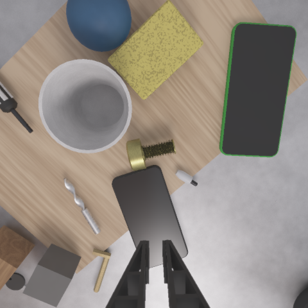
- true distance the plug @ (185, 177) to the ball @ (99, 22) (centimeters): 20.1
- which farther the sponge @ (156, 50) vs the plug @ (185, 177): plug
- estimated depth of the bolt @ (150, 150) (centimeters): 30.3
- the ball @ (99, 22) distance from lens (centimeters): 23.7
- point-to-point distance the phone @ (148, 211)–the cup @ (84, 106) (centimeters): 16.0
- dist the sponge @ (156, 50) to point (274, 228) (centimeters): 29.2
